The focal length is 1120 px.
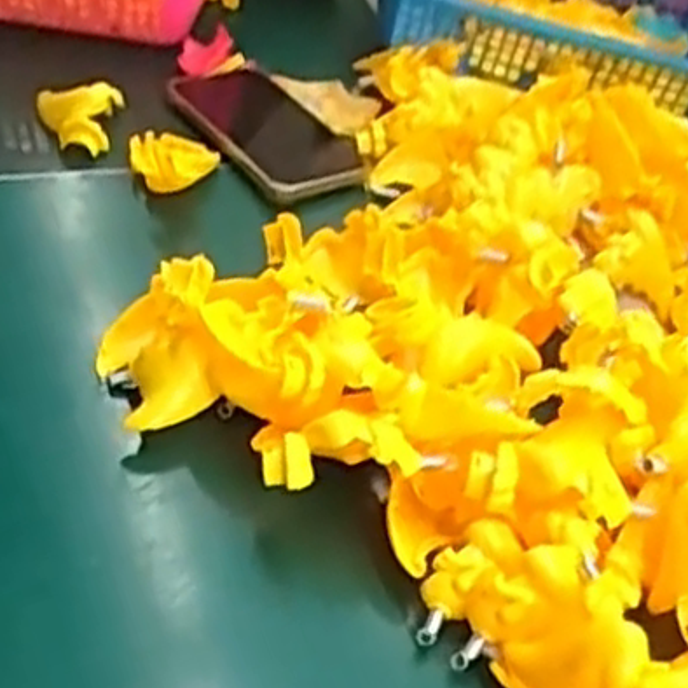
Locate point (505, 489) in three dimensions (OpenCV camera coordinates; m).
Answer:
(0.067, 0.062, 0.480)

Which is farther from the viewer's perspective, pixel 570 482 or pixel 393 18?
pixel 393 18

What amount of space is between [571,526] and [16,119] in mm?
592

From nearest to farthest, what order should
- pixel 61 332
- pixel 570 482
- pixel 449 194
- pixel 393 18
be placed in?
pixel 570 482
pixel 61 332
pixel 449 194
pixel 393 18

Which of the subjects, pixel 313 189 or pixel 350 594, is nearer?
pixel 350 594

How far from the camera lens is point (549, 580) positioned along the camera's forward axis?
0.458 meters

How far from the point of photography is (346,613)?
1.637 ft

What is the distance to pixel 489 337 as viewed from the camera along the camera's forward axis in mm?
566

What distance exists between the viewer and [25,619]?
1.467ft

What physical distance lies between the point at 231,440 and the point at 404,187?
24.1 cm

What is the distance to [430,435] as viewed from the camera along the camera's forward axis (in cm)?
51.5

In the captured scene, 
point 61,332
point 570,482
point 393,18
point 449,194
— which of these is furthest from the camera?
point 393,18

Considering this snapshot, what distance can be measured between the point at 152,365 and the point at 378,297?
0.457 feet

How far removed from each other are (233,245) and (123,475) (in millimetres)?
239

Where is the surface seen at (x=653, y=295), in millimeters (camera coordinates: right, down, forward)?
(180, -25, 699)

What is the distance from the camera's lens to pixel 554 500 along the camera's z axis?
1.568ft

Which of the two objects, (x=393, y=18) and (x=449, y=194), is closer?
(x=449, y=194)

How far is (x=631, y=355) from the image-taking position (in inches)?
20.67

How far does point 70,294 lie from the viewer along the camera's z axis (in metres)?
0.644

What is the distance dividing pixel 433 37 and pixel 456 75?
5.4 cm

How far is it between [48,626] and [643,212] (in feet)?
1.496

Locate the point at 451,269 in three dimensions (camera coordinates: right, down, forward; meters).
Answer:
(0.056, -0.038, 0.630)

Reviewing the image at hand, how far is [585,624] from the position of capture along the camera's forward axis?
42.9cm
